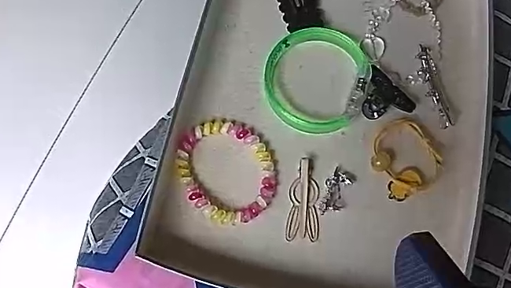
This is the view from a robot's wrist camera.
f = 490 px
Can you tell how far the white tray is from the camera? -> 29.6 cm
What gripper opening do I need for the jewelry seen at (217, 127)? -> 6.4 cm
